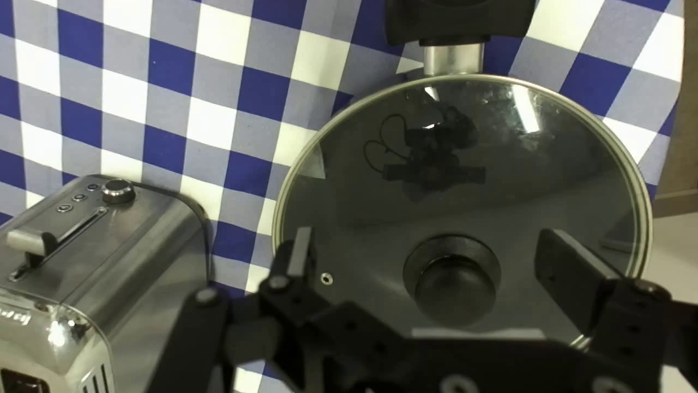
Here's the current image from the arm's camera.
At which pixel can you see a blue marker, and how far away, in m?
Not in this picture.
